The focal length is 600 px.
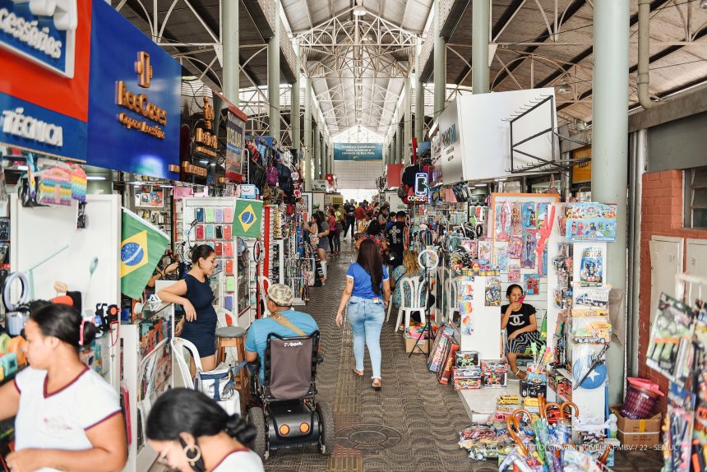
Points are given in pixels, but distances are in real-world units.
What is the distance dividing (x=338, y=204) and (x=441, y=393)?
2509 centimetres

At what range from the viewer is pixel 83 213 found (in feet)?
11.1

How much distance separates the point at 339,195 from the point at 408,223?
2015 centimetres

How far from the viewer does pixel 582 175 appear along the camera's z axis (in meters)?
6.37

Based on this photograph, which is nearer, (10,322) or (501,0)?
(10,322)

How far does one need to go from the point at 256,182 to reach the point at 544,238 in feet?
17.2

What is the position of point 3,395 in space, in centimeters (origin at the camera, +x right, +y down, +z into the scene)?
(-138, 63, 236)

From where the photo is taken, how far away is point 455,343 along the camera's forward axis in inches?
259

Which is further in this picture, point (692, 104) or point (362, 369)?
point (362, 369)

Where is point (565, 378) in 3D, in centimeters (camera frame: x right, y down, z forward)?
(171, 115, 483)

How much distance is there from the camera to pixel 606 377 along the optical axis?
467 centimetres

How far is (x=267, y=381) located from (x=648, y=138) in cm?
374

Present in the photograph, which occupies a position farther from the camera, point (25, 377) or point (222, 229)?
point (222, 229)

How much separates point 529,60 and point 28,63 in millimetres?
16586

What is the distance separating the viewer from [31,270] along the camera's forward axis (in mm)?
3191

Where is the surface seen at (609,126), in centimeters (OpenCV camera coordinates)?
(213, -91, 496)

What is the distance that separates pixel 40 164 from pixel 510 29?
13805mm

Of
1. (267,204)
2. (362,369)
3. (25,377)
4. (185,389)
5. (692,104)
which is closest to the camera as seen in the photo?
(185,389)

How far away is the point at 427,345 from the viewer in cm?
777

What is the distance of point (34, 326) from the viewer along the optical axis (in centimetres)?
224

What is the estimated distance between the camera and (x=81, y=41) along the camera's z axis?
12.5ft

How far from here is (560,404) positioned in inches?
185

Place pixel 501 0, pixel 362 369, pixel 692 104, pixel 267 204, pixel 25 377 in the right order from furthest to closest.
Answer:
pixel 501 0
pixel 267 204
pixel 362 369
pixel 692 104
pixel 25 377
